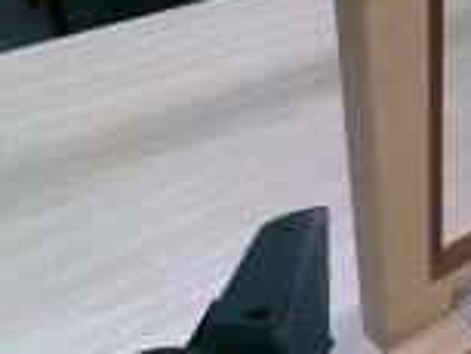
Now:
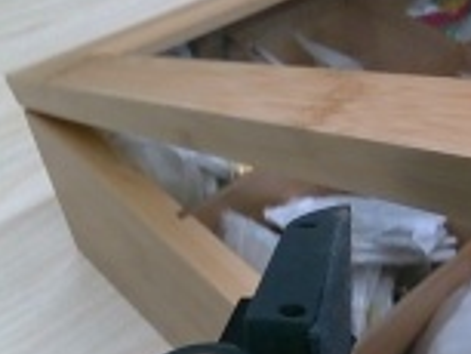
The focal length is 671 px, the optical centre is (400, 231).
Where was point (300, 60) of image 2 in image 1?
out of view
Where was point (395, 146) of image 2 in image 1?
out of view
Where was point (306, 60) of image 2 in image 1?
out of view
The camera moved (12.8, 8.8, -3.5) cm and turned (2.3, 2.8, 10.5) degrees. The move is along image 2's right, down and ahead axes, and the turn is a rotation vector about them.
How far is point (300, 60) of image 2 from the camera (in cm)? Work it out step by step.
In image 1: out of view, so can't triangulate
Depth: about 29.1 cm
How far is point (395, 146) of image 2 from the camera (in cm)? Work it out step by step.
In image 1: out of view, so can't triangulate
Depth: about 9.8 cm
